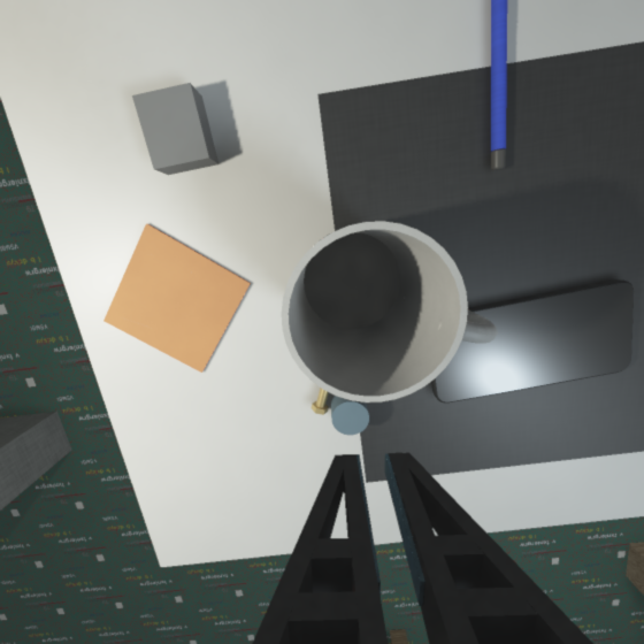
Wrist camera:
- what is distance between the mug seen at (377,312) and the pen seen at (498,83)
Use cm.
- 17 cm
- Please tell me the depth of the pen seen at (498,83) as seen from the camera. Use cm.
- 21 cm
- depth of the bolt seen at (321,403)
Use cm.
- 26 cm
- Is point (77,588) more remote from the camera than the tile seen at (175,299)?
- yes
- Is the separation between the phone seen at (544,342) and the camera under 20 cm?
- no
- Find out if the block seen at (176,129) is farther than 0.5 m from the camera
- no
